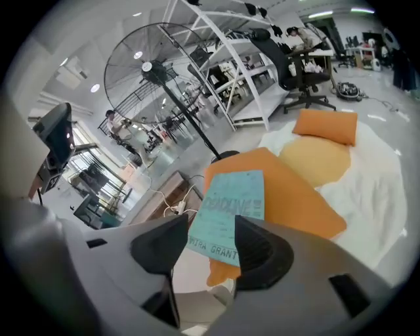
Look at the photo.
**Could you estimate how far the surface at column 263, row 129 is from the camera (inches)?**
45.7 inches

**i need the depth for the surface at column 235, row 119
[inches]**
55.4 inches

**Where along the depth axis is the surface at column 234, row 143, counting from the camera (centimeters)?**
135.0 centimeters

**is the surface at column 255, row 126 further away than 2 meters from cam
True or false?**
false

